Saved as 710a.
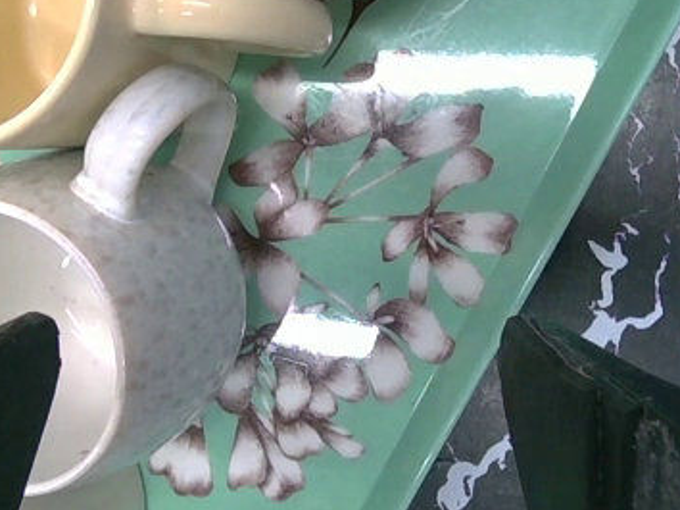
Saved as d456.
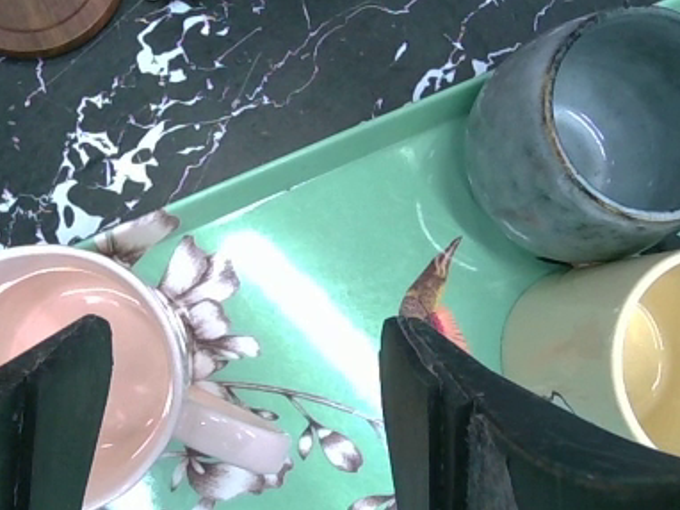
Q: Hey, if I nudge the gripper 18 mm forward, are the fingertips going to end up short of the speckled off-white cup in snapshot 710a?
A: yes
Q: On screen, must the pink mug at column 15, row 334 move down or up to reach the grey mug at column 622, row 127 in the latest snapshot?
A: up
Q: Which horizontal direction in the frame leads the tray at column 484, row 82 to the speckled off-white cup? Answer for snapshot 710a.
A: left
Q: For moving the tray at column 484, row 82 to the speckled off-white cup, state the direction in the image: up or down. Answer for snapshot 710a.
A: down
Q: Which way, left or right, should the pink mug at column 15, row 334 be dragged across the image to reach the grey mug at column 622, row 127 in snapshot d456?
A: right
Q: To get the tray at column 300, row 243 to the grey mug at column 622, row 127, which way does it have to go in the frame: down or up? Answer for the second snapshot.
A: up
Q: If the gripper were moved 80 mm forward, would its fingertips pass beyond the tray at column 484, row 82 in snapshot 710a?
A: no
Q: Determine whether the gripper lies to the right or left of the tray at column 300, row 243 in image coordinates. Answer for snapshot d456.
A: left
